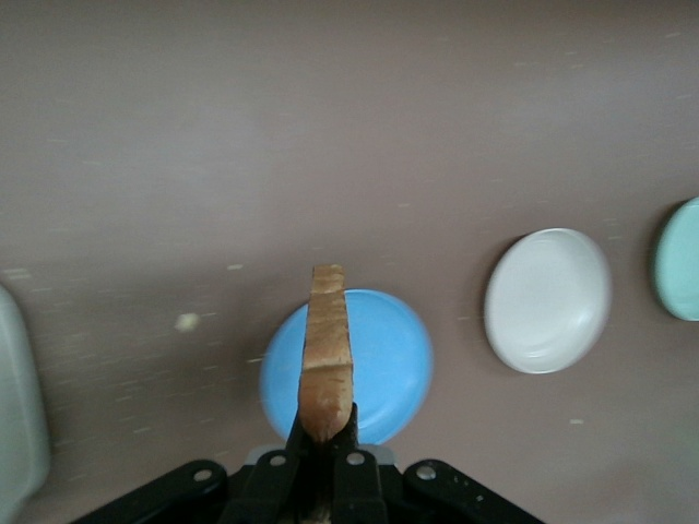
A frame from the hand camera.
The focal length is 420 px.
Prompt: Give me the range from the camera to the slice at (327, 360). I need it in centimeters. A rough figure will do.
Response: 15 centimeters

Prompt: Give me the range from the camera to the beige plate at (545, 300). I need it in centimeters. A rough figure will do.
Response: 58 centimeters

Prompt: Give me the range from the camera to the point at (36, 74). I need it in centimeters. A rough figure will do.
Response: 38 centimeters

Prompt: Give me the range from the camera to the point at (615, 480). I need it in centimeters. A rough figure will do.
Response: 68 centimeters

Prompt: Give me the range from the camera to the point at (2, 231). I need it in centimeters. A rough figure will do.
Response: 38 centimeters

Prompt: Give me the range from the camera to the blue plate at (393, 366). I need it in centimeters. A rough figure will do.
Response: 52 centimeters

